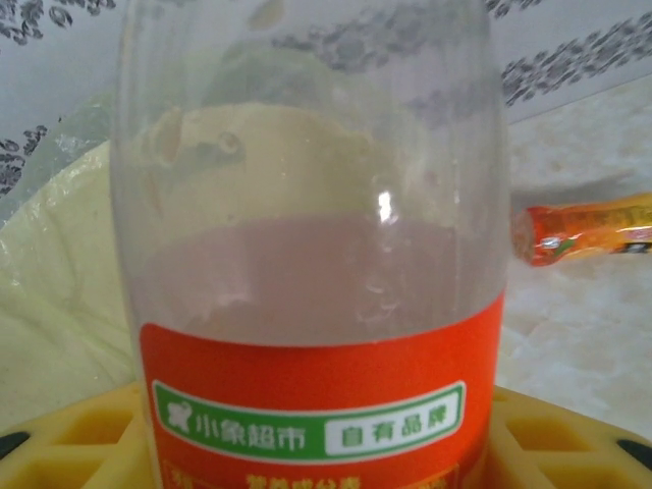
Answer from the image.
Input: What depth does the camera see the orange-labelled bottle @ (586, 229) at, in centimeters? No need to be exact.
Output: 39 cm.
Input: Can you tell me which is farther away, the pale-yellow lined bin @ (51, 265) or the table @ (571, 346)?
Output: The table.
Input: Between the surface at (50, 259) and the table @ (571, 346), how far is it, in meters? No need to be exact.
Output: 0.46 m.
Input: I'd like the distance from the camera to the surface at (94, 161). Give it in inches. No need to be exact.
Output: 9 in.
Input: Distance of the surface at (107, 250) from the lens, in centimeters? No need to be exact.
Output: 27 cm.
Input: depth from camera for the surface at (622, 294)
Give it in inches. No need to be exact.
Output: 16 in.
